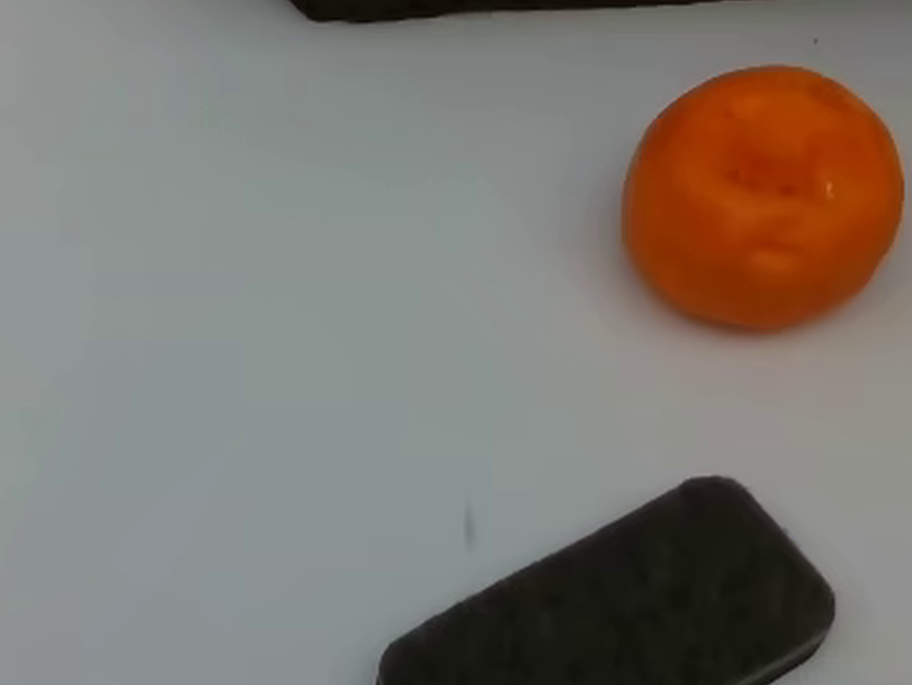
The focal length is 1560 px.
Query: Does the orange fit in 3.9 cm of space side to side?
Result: Nope
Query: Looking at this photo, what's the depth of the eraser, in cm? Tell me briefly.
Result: The estimated depth of the eraser from the camera is 37.9 cm.
